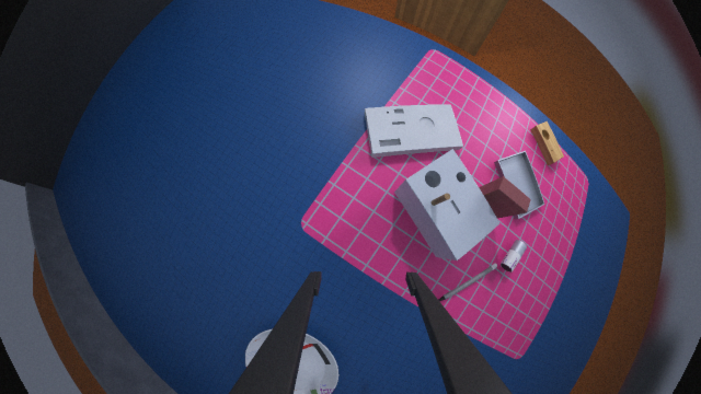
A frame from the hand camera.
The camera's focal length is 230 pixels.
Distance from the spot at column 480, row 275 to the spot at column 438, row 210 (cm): 15.5
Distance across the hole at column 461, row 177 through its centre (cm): 1.4
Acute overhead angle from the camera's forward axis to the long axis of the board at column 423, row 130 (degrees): 82
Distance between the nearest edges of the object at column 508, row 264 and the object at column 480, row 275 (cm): 0.7
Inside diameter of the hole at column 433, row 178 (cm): 2.2
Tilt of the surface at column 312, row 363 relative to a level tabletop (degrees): 0
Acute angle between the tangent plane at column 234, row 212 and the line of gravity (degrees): 90
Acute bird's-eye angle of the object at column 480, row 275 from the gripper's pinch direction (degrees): 25
